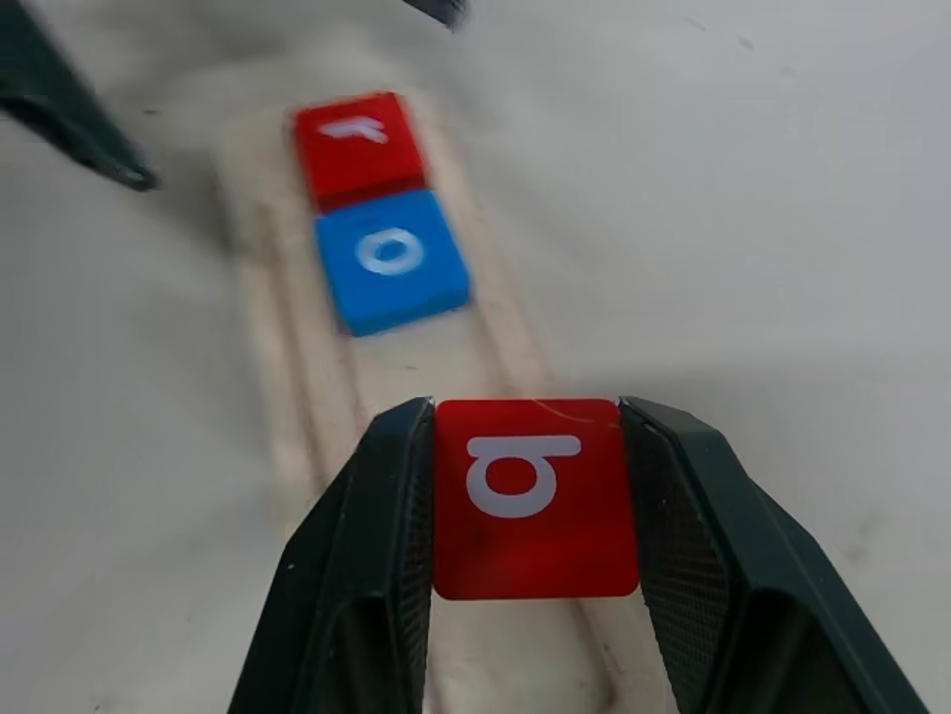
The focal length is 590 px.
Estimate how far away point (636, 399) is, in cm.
9.8
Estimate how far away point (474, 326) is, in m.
0.14
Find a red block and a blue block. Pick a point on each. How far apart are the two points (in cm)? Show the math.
Red block: pixel (532, 490), depth ≈ 8.9 cm
Blue block: pixel (394, 267), depth ≈ 13.3 cm
Gap in the image plane ≈ 4.8 cm
Depth gap = 13.3 - 8.9 = 4.4 cm
Distance = sqrt(gap in the image plane^2 + depth gap^2) = sqrt(4.8^2 + 4.4^2) = 6.5 cm
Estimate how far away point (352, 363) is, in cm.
13.1
